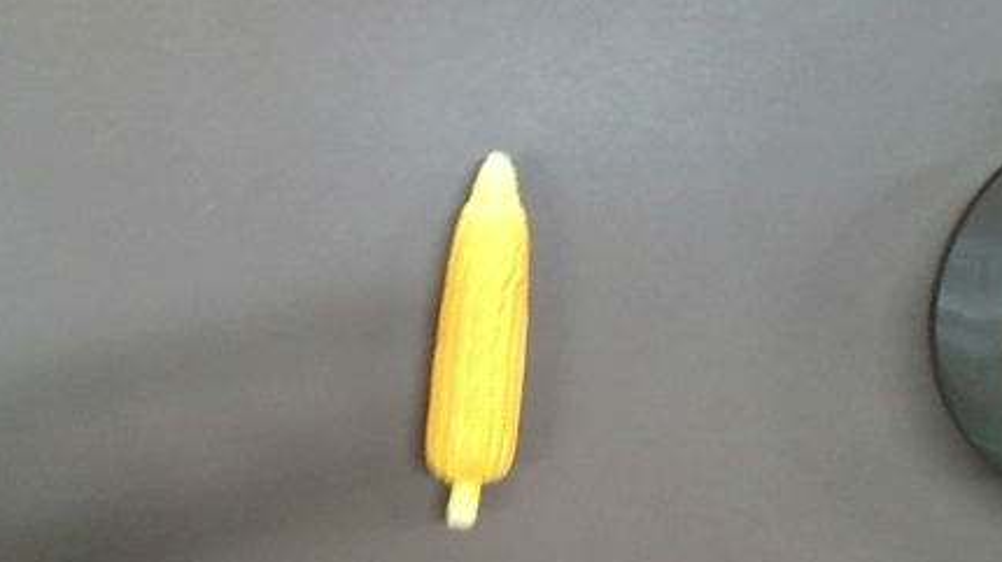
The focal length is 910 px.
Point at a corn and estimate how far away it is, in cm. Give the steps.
Pixel: (485, 294)
Edge pixels: (462, 529), (500, 153)
Span in the image = sqrt((500 - 462)^2 + (529 - 153)^2) = 378 px
Real span: about 21.3 cm
Distance = focal length * real span / span in the image = 910 * 21.3 / 378 = 51.3 cm
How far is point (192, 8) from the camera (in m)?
0.498
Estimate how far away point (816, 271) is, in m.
0.520
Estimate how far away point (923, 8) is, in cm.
49.9
